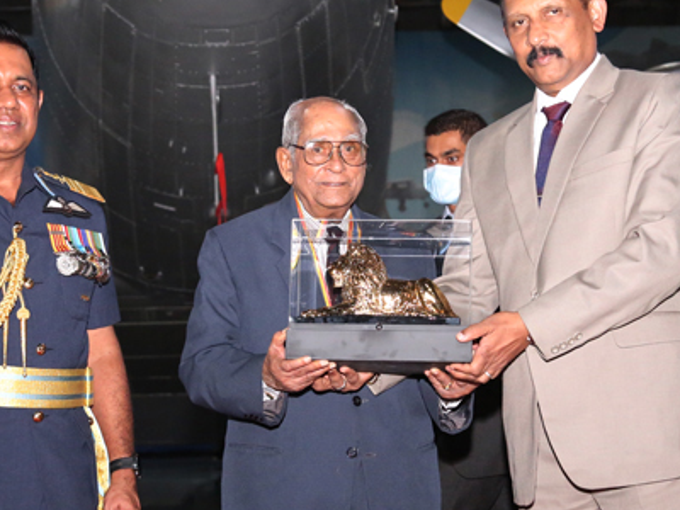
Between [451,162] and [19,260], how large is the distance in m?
1.74

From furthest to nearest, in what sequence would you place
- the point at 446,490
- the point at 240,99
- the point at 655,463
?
1. the point at 240,99
2. the point at 446,490
3. the point at 655,463

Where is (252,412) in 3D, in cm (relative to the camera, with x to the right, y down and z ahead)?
(-16, 29, 170)

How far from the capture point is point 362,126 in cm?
191

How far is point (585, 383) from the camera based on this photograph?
5.51 feet

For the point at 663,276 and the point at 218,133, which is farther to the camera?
the point at 218,133

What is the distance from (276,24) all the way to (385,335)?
256cm

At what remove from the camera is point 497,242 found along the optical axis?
73.5 inches

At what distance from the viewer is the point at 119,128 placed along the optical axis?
14.0 feet

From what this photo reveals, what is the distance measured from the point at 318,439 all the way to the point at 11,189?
811 mm

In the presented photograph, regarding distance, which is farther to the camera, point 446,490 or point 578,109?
point 446,490

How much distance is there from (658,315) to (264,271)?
78 cm

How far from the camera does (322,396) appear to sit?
1.81m

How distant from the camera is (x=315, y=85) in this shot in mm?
4175

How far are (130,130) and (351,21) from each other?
45.0 inches

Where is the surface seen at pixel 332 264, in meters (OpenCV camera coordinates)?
(-0.01, 0.02, 1.76)

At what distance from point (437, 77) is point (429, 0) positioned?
122 centimetres

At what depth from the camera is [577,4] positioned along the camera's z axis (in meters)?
1.79

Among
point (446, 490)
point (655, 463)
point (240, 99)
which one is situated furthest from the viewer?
point (240, 99)

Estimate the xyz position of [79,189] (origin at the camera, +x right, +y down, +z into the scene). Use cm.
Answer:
(-58, -14, 201)

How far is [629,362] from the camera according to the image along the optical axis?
5.47ft

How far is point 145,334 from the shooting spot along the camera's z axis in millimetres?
6429

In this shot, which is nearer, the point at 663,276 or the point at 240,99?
the point at 663,276
